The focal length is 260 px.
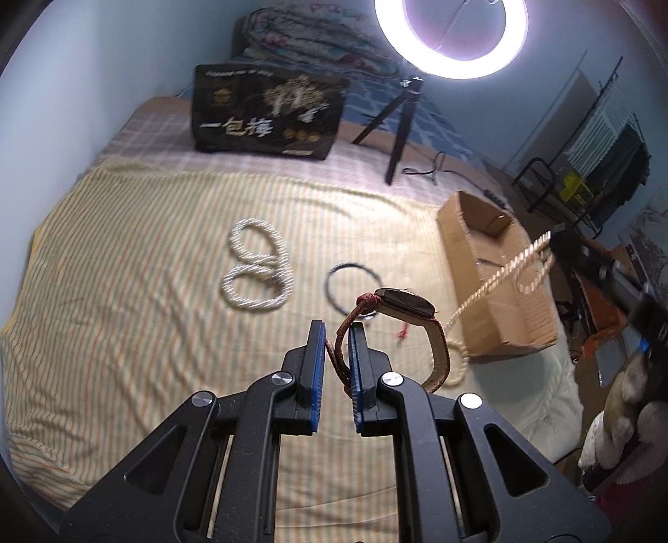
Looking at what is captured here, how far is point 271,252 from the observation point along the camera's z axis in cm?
28.6

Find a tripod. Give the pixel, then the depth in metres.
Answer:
(403, 130), 0.397 metres

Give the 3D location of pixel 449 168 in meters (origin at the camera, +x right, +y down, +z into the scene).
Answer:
(0.289, -0.239, 0.574)

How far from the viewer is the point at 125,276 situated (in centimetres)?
20.7

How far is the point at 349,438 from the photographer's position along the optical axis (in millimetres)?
199

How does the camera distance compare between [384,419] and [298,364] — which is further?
[298,364]

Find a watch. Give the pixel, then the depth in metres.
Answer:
[403,302], 0.118 metres

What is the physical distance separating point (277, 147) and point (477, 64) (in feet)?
1.22

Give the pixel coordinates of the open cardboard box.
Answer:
[496,284]

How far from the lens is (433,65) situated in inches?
11.68

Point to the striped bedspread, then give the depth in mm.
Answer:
(125, 300), 195 mm

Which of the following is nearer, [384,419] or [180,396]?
[384,419]

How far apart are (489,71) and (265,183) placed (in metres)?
0.42

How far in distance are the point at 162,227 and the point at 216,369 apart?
0.18m

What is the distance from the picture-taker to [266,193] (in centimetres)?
33.2

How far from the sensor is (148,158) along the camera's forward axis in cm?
30.6

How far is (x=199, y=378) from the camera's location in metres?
0.19

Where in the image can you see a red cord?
[403, 330]

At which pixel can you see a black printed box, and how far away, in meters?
(267,117), 0.337 meters

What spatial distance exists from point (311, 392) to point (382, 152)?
0.53 m

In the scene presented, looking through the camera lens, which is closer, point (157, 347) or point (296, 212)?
point (157, 347)

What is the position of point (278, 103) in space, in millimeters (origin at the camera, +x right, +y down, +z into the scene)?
(-83, -238, 324)

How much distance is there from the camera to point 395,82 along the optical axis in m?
1.11
